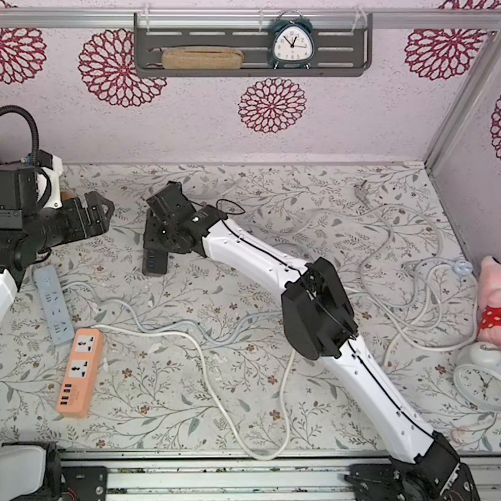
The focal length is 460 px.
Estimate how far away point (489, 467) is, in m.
0.79
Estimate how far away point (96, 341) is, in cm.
88.6
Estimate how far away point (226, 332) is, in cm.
93.6
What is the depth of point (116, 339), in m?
0.93
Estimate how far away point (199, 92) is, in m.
1.12
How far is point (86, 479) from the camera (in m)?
0.76
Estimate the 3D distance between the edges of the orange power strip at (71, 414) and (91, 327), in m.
0.16
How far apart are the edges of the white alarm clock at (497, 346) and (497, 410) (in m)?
0.13
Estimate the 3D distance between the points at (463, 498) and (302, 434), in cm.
26.4
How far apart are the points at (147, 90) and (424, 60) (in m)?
0.65
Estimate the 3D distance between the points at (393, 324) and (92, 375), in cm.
61.1
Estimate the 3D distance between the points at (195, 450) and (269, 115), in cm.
78.8
